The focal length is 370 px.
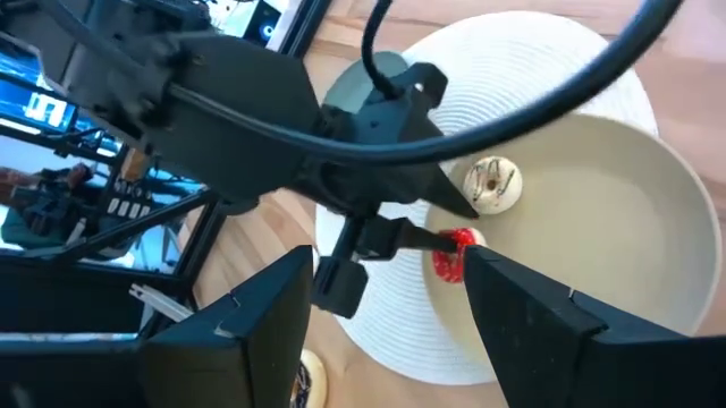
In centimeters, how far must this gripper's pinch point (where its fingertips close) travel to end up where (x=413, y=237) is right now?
13.4

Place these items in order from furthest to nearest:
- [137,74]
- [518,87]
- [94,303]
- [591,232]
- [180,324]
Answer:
[94,303] → [518,87] → [591,232] → [137,74] → [180,324]

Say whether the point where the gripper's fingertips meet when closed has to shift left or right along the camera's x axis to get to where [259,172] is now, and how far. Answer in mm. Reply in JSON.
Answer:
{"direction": "left", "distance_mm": 51}

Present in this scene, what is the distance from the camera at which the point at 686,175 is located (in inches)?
8.78

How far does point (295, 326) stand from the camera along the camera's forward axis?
0.08m

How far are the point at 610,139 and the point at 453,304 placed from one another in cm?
17.8

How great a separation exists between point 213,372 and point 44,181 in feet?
7.24

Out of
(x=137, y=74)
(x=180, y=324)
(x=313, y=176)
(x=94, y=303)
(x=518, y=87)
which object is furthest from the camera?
(x=94, y=303)

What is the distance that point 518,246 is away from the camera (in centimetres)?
29.8

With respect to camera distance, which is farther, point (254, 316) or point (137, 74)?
point (137, 74)

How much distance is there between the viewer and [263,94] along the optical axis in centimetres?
14.8

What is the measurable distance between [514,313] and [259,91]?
0.12 metres

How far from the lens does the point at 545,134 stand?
296mm

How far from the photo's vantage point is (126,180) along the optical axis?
1661 millimetres

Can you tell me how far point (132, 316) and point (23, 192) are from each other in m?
1.47

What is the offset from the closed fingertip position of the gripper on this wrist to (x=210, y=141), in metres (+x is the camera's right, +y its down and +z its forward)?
(-0.069, -0.043, 0.035)

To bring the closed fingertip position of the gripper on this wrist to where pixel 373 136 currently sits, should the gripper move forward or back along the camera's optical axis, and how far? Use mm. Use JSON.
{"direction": "forward", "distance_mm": 84}

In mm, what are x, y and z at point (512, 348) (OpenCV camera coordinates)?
(34, 32, 83)

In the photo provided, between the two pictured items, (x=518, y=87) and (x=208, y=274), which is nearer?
(x=518, y=87)

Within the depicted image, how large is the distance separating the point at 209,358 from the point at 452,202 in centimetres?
24.1

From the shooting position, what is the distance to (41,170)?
1.78 meters

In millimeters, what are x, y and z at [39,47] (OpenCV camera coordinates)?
(-184, -90, 210)

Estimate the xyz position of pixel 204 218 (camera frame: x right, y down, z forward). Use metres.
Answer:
(-0.315, 0.028, 0.745)

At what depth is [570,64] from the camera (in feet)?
1.03

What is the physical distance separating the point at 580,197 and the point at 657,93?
90mm

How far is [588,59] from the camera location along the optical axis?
30.3 centimetres
